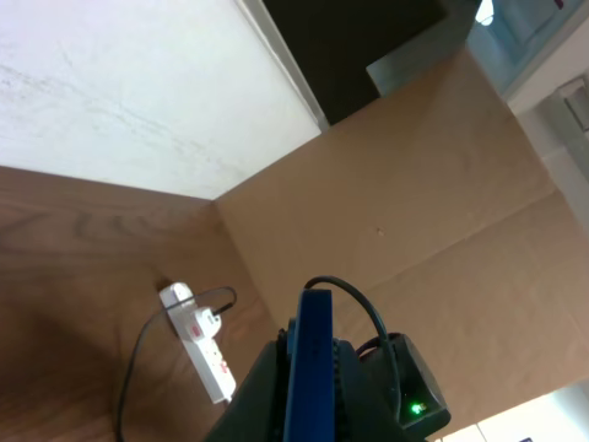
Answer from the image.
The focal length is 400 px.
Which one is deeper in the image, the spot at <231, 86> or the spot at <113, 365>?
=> The spot at <231, 86>
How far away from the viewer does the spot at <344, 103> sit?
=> Approx. 102 cm
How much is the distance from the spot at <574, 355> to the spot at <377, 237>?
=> Approx. 51 cm
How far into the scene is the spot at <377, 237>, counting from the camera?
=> Approx. 99 cm
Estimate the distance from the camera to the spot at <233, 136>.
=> Approx. 79 cm
